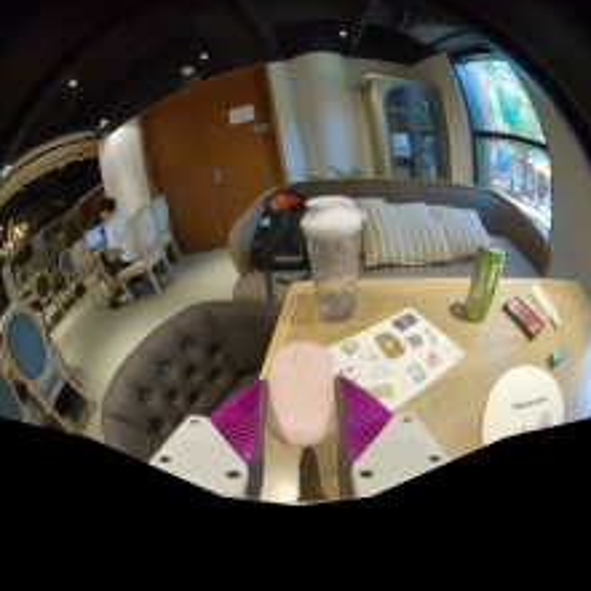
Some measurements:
Question: How far is the spot at pixel <225, 252> located from the spot at pixel <447, 383> in feet? No need to be exact.
Answer: 10 ft

Question: How far is the spot at pixel <322, 164> located from the spot at pixel <161, 193> in feet? No need to be exact.
Answer: 8 ft

Question: How far is the spot at pixel <239, 450> located from the spot at pixel <319, 129> in feet? No need to be exact.
Answer: 10 ft

Question: What depth does the camera see the spot at pixel <225, 252> at in feet? No need to be exact.
Answer: 10 ft

Question: Do you think the spot at pixel <239, 450> or the spot at pixel <322, 164> is closer to the camera?
Answer: the spot at pixel <239, 450>

